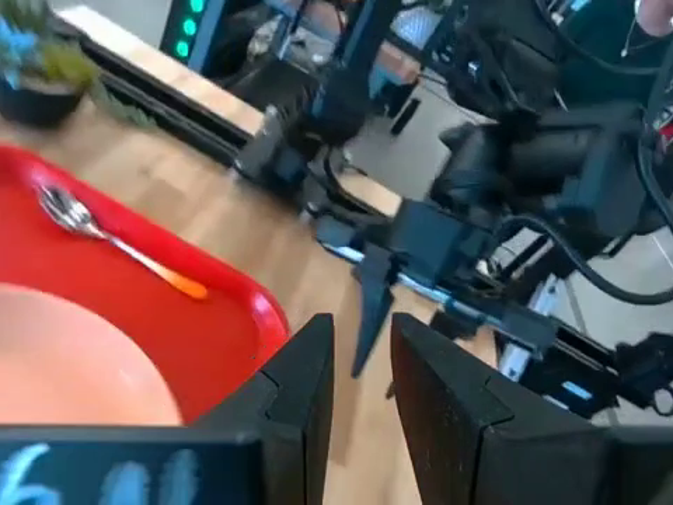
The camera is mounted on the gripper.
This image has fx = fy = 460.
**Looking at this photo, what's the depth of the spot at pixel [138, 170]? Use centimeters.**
51.2 cm.

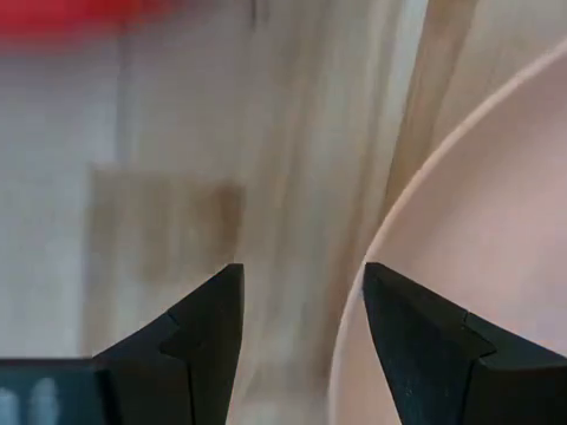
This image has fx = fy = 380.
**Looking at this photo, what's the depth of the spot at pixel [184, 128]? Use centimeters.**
10.6 cm.

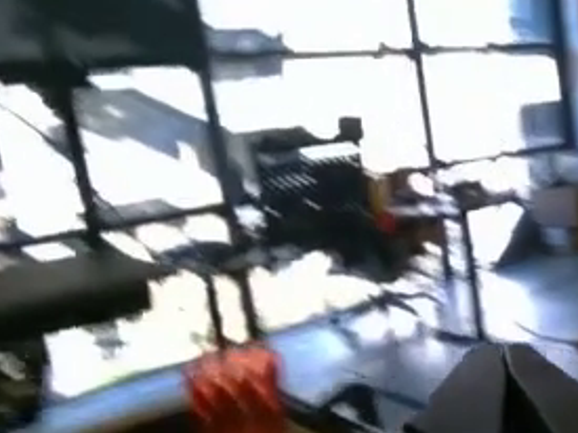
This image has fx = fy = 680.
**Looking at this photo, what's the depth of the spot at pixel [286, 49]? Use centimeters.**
371.6 cm.

